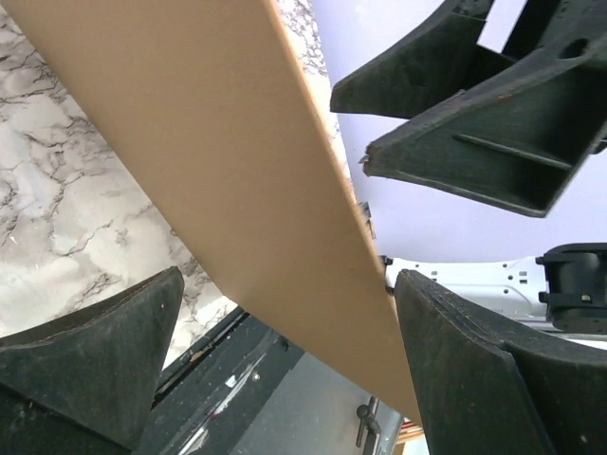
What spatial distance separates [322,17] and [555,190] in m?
0.705

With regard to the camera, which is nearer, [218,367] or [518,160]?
[518,160]

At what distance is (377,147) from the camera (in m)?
0.149

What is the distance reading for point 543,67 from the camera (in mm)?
130

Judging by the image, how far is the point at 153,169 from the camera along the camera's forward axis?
312mm

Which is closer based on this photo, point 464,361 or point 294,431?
point 464,361

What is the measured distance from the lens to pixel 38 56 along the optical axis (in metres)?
0.297

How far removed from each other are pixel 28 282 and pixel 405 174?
0.953 feet

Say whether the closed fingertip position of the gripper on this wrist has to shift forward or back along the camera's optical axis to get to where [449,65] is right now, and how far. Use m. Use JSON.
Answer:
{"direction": "forward", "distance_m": 0.065}

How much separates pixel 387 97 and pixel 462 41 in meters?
0.050

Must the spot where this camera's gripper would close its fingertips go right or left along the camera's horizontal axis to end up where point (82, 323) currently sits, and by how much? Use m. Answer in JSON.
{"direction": "left", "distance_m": 0.048}

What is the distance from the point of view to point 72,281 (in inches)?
12.14

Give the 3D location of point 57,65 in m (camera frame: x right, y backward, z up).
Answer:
(-0.197, -0.291, 0.132)

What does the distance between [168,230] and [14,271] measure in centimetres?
14.3

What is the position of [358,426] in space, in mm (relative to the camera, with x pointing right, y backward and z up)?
(105, -745, -392)

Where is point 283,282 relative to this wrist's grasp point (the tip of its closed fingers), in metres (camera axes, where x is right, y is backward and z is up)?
(-0.012, -0.153, -0.022)

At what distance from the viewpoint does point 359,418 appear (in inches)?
29.64

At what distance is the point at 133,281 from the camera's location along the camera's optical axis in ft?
1.167

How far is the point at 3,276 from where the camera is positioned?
0.880ft

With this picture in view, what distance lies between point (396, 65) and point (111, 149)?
27.1 centimetres

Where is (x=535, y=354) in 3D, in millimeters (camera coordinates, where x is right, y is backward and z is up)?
(40, -63, -21)

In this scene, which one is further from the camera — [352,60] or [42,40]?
[352,60]

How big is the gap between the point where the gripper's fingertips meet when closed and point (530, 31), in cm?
18.2

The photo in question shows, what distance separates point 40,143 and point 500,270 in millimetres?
499

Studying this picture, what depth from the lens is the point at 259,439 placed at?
1.616ft

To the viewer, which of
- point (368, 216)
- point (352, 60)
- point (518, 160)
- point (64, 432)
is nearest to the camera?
point (64, 432)

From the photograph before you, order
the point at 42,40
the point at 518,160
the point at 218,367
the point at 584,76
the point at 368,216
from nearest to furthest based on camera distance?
1. the point at 584,76
2. the point at 518,160
3. the point at 42,40
4. the point at 218,367
5. the point at 368,216
